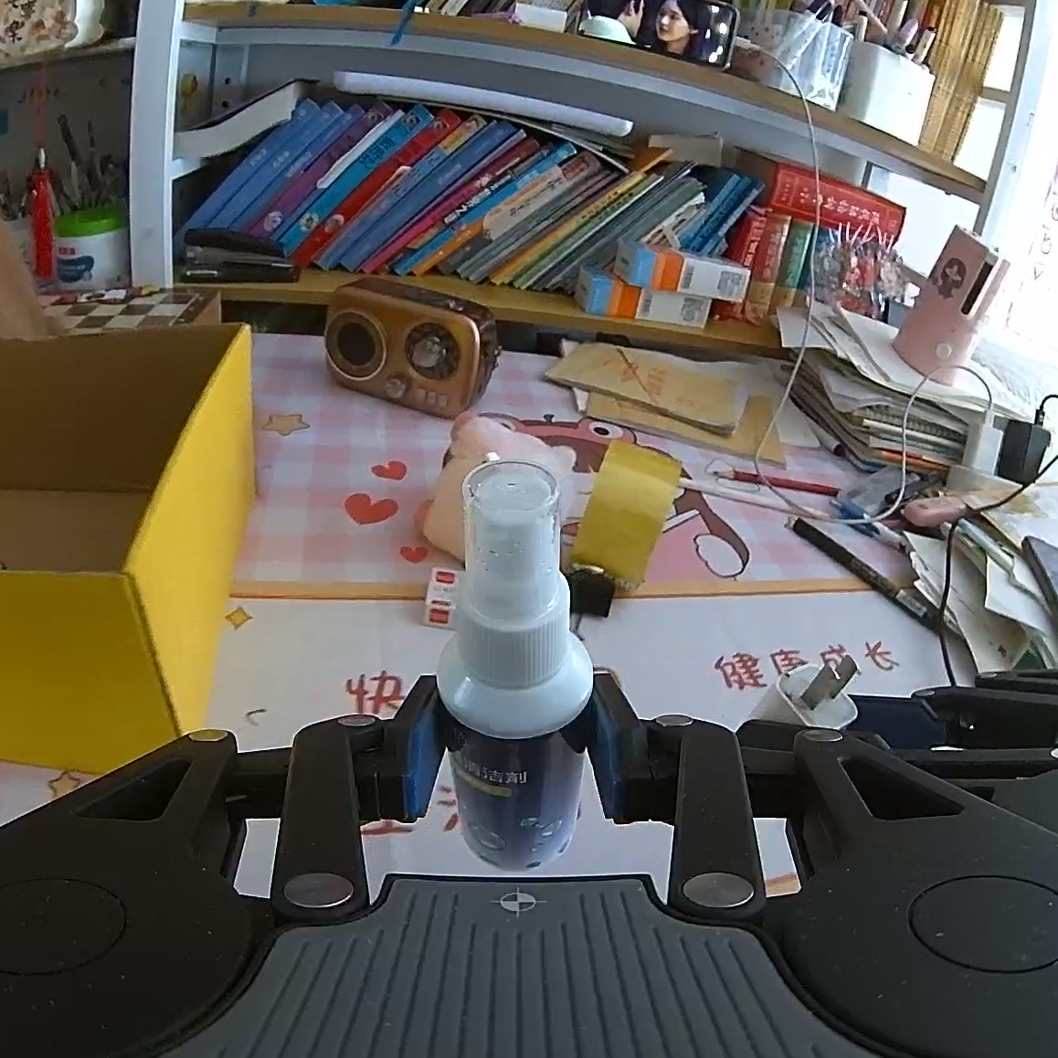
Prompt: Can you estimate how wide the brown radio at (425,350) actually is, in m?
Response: Just about 0.090m.

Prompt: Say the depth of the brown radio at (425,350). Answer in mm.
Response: I'd estimate 500mm.

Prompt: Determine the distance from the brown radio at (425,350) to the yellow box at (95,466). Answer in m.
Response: 0.254m

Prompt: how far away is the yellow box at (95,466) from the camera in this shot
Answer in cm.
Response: Around 37.0cm.

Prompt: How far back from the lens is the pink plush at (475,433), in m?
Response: Somewhere near 0.364m.

